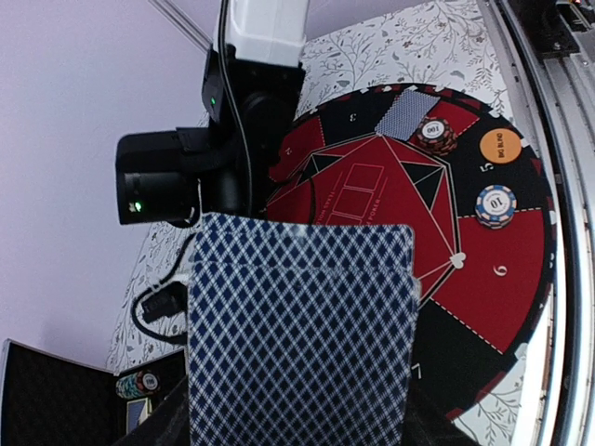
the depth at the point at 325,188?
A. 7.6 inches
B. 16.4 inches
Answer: B
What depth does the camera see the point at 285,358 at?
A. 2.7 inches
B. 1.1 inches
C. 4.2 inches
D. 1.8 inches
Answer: A
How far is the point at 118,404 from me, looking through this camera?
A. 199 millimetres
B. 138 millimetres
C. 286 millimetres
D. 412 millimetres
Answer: D
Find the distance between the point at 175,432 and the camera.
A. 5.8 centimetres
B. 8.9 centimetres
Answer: A
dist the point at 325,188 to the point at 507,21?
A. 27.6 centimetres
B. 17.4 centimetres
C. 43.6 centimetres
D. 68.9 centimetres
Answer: C
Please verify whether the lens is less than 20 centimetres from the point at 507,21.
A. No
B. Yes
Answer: A
